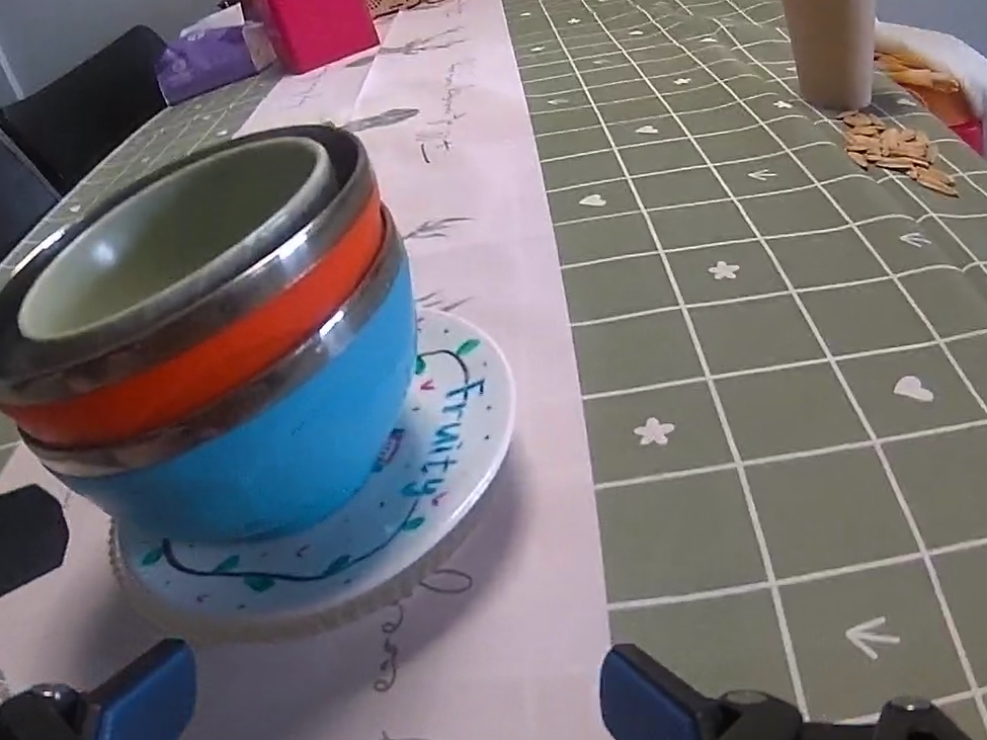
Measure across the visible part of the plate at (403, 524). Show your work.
True span ≈ 13.6 cm
Edges: (161, 629), (513, 382)
Span in pixels = √((513 − 161)² + (629 − 382)²) = 430 px
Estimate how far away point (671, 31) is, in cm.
59.4
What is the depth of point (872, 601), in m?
0.179
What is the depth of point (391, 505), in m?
0.226
